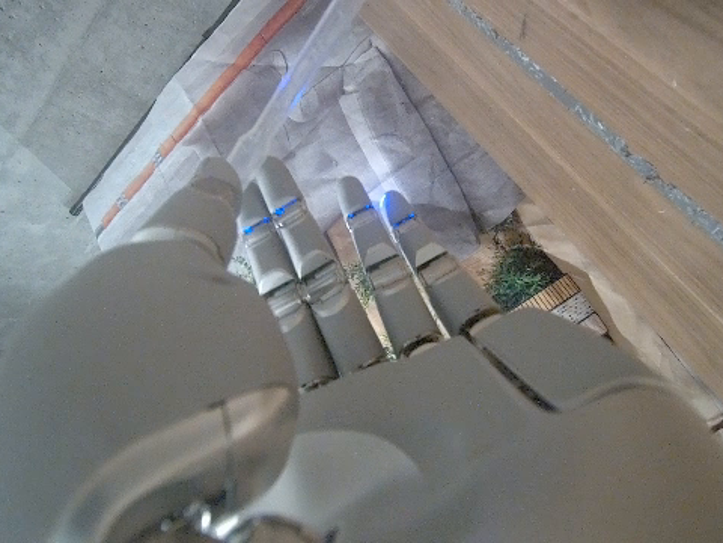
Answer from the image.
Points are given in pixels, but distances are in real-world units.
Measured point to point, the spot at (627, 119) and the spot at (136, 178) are 40.4 inches apart.
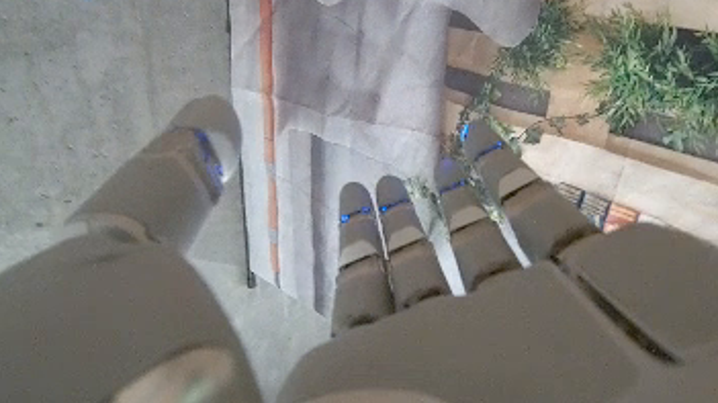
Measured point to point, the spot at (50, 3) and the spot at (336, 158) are 21.2 inches apart.
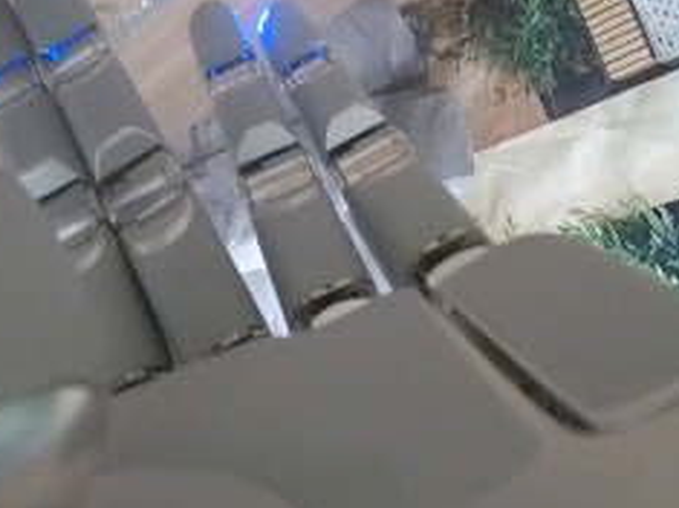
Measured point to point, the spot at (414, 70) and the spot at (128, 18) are 10.9 inches apart.
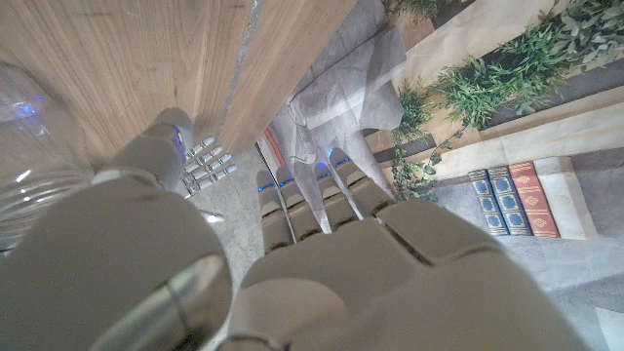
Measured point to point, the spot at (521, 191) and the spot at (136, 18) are 24.4 inches apart.
